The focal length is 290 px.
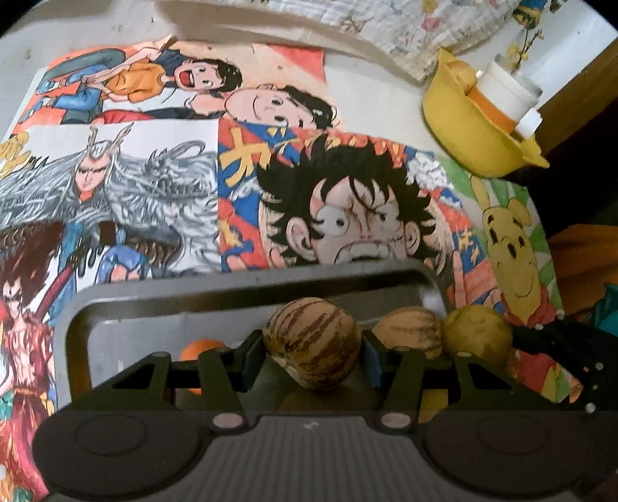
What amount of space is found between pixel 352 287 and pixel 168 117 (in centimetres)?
22.2

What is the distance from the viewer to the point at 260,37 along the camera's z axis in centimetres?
26.6

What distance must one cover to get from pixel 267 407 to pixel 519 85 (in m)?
0.417

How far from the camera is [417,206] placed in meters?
0.282

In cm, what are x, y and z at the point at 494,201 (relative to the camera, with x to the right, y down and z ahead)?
(27.3, -10.0, 35.7)

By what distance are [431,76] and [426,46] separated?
0.072 m

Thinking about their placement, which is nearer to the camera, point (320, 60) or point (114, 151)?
point (114, 151)

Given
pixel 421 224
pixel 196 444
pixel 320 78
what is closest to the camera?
pixel 196 444

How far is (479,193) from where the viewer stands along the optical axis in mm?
347

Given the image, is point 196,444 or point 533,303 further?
point 533,303

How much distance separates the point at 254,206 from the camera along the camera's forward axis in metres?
0.214

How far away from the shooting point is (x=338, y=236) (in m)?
0.232

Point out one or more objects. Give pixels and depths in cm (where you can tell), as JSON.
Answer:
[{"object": "drawings", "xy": [348, 216], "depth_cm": 24.1}, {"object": "striped melon", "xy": [312, 342], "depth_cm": 12.5}, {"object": "metal tray", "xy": [247, 288], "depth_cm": 17.8}, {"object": "small orange", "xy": [197, 348]}]

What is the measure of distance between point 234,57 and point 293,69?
7.7 centimetres

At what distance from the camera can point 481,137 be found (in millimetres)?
275

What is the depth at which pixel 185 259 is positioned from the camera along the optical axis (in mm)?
178

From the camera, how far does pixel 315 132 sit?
0.865ft

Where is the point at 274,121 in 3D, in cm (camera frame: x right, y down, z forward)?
(-3.8, -14.5, 25.5)
